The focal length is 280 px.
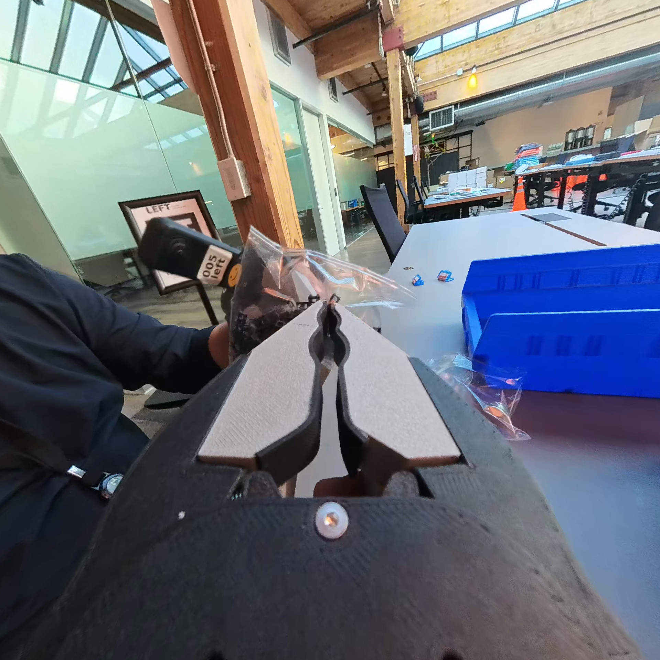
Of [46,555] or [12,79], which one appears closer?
[46,555]

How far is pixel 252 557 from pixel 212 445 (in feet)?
0.092

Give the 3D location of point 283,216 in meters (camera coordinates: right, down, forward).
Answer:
(-0.166, -0.407, 0.992)

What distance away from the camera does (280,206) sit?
978mm

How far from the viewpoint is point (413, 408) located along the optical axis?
77 millimetres

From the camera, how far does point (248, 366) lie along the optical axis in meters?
0.091

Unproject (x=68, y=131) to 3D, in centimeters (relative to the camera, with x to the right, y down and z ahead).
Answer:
(-148.3, -112.8, 157.3)

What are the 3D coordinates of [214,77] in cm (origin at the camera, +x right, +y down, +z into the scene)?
(-34.2, -74.8, 82.2)

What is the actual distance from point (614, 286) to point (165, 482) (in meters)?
0.562

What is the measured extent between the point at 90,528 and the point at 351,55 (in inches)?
243.00

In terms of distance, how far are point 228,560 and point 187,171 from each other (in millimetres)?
2851

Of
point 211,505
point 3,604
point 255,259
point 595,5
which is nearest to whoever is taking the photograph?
point 211,505

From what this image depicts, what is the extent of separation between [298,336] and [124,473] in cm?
36.9

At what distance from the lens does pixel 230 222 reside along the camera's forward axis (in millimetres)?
2695

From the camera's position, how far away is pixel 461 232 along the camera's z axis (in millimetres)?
1312

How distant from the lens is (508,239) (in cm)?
102.3

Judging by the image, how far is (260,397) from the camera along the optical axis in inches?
3.13

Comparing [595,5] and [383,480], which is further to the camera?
[595,5]

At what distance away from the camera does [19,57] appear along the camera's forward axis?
1430mm

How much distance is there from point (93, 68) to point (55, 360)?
2.431m

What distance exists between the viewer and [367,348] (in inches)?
3.93

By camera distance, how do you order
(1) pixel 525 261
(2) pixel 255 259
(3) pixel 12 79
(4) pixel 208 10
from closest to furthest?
(2) pixel 255 259 < (1) pixel 525 261 < (4) pixel 208 10 < (3) pixel 12 79

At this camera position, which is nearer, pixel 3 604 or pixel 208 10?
pixel 3 604
